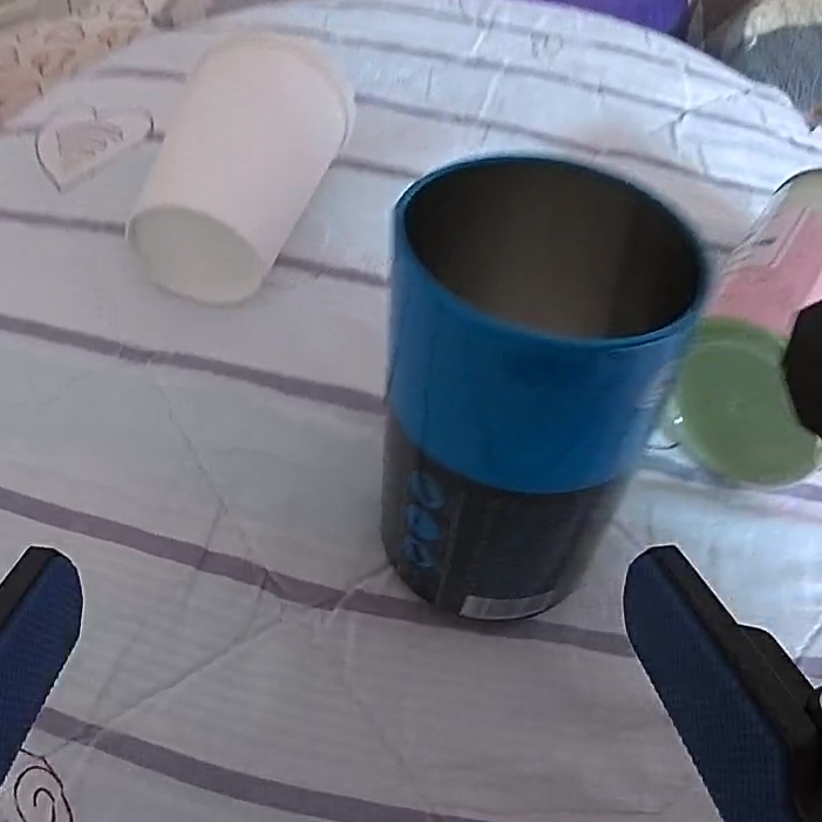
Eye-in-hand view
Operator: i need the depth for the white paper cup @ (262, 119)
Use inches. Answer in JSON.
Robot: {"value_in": 10.2}
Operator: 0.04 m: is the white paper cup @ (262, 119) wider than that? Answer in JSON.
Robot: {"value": true}
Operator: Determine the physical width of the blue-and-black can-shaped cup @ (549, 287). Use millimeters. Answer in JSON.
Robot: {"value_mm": 57}
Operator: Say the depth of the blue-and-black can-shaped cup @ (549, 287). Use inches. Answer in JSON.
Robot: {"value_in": 6.8}
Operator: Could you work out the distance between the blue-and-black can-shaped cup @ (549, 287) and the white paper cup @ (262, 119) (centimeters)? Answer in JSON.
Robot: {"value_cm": 13.8}
